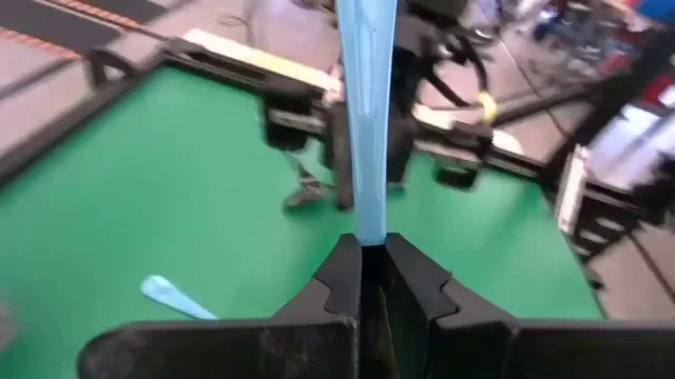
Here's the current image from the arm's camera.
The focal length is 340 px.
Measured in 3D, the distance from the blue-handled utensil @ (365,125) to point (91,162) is 42.2 cm.
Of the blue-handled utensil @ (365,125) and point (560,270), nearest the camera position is the blue-handled utensil @ (365,125).
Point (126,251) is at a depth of 33.1 cm.
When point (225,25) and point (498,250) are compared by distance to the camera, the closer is point (498,250).
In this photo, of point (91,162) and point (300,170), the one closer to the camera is point (91,162).
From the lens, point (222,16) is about 261.0 cm away.
